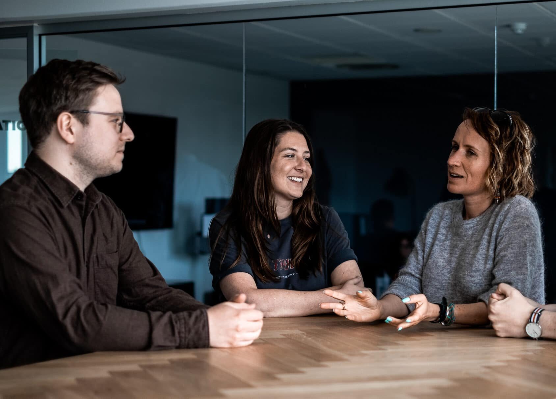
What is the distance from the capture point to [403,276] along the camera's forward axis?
246 cm

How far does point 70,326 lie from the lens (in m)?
1.60

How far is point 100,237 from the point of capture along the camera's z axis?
6.37 feet

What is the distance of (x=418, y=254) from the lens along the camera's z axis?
249 centimetres

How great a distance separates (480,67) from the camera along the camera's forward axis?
3.81 metres

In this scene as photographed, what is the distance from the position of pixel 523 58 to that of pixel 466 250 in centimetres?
193

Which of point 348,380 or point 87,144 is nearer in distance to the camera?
point 348,380

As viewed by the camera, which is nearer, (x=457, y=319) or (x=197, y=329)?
(x=197, y=329)

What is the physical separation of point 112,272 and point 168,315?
1.22 ft

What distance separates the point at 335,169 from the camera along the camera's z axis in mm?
4762

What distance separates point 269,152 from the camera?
2773mm

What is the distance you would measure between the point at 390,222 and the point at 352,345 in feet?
9.56

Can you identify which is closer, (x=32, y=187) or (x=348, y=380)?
(x=348, y=380)

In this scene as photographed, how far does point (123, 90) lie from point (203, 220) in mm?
1102

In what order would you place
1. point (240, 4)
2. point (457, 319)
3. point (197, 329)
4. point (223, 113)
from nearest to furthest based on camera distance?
point (197, 329) → point (457, 319) → point (240, 4) → point (223, 113)

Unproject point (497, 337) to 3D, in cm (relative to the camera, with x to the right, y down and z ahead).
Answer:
(67, 43, 195)

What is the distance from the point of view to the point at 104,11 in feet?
12.5

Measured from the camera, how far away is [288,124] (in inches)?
112

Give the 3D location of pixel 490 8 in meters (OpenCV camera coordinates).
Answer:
(1.16, -1.04, 3.46)

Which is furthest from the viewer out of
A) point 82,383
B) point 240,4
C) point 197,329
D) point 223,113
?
point 223,113

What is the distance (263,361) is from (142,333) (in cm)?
33

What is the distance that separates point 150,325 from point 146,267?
0.48 metres

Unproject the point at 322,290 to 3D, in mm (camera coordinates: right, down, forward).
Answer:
(169, 348, 2426)
